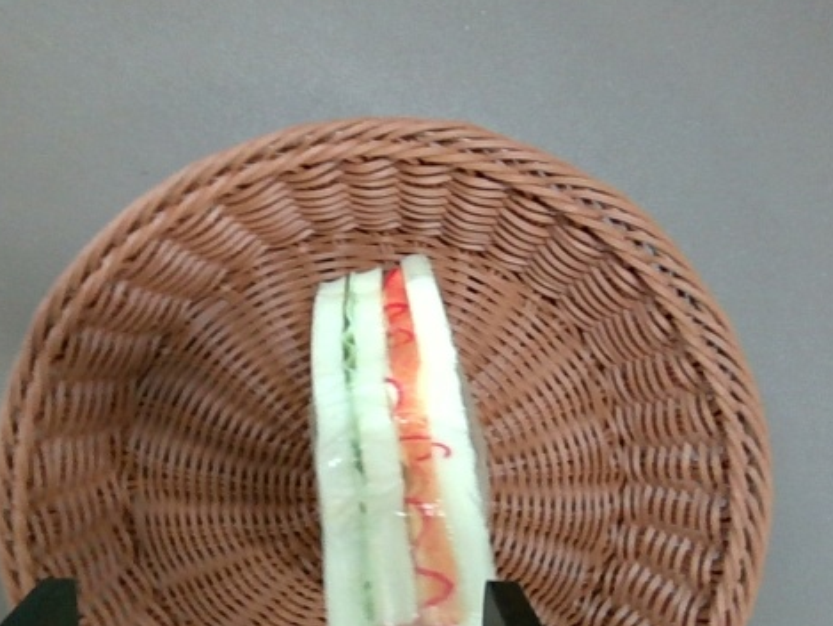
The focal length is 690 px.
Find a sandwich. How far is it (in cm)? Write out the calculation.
Position in the image: (400, 470)
Edges: (319, 499), (483, 484)
Size in pixels = sqrt((483 - 319)^2 + (499 - 484)^2) = 165 px
Actual size: about 5.1 cm
Depth = focal length * actual size / size in pixels = 690 * 5.1 / 165 = 21.3 cm
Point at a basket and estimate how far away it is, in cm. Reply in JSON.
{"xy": [157, 377], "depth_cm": 29.8}
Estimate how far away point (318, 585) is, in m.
0.306
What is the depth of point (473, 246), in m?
0.284
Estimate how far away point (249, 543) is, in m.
0.304
